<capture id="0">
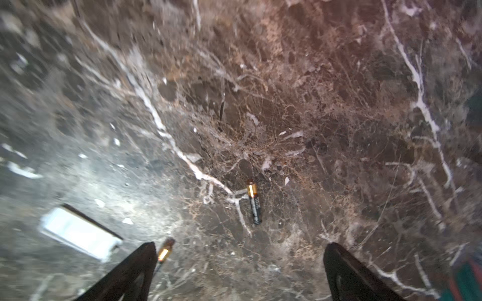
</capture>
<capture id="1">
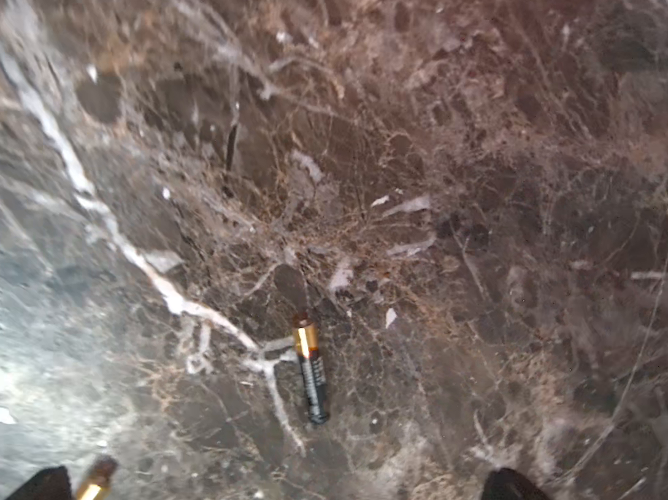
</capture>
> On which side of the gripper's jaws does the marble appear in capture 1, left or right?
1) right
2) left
2
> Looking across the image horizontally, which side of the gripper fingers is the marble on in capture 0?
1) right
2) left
2
